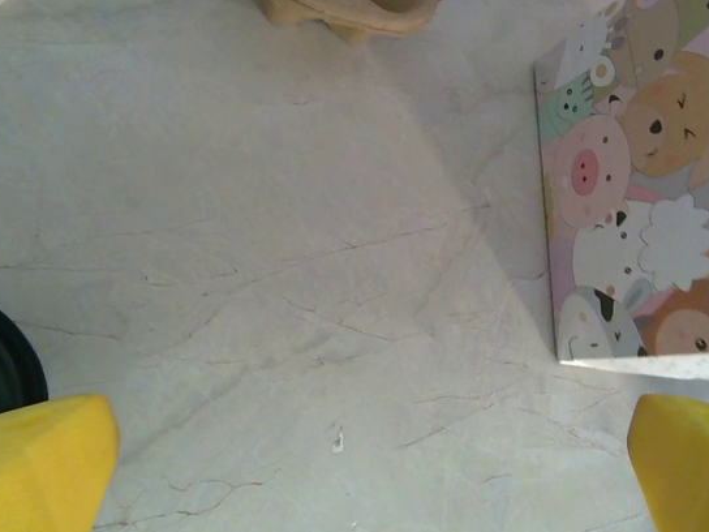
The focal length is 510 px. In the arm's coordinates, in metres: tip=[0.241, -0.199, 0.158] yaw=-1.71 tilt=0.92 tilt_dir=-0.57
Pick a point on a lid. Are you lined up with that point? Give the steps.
Lid: pixel (1, 374)
Spot straight below the gripper: (208, 422)
Offset right in the image ≈ -0.071 m
Offset up in the image ≈ 0.014 m
Image right, in the arm's axes = (cos(yaw), sin(yaw)) = (cos(-1.71), sin(-1.71)) = (-0.139, -0.990)
Image up, in the arm's axes = (-sin(yaw), cos(yaw)) = (0.990, -0.139)
Move = offset right · image right + offset up · image up = -0.071 · (-0.139, -0.990) + 0.014 · (0.990, -0.139) = (0.024, 0.068) m
New position = tip + move = (0.241, -0.199) + (0.024, 0.068) = (0.265, -0.131) m
Length of the move = √(0.024² + 0.068²) = 0.072 m
Lined up (within 0.02 m)? 0.072 ≥ 0.02, so no
